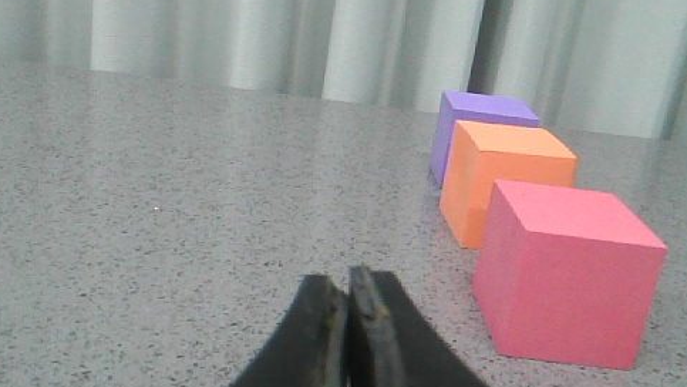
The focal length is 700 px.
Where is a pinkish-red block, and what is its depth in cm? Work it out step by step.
Position in the image: (569, 263)
Edges: (479, 262), (655, 287)
Size in pixels = √((655 − 479)² + (287 − 262)²) = 178 px
Physical size ≈ 8.0 cm
Depth = focal length × physical size / size in pixels = 700 × 8.0 / 178 = 31.5 cm
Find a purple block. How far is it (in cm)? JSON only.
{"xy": [460, 105], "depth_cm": 49.1}
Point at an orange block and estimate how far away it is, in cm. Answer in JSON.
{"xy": [491, 152], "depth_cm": 39.1}
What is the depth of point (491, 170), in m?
0.394
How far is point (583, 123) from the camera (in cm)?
75.7
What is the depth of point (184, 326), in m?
0.294
